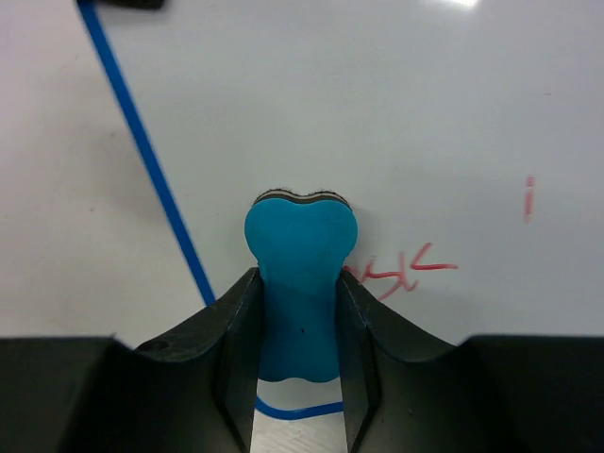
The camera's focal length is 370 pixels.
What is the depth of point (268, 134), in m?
0.263
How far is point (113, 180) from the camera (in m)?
0.274
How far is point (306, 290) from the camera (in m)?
0.132
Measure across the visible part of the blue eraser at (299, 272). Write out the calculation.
True size ≈ 7.0 cm
Edges: (297, 377), (301, 195)
Size in the image = √((301 - 297)² + (377 - 195)²) = 182 px
